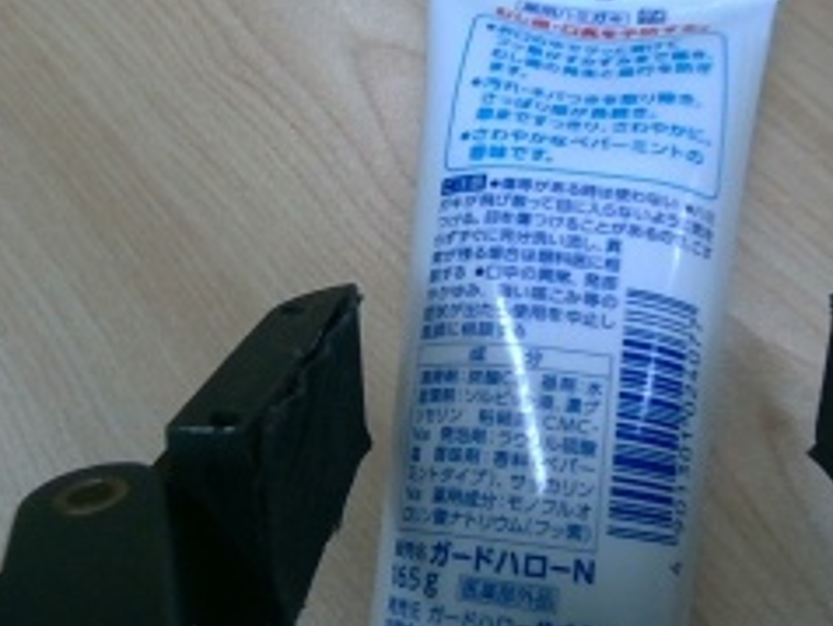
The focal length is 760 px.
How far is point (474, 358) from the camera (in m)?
0.105
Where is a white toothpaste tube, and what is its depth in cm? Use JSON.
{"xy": [596, 47], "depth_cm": 12.2}
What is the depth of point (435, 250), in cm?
11.2
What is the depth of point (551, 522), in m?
0.099
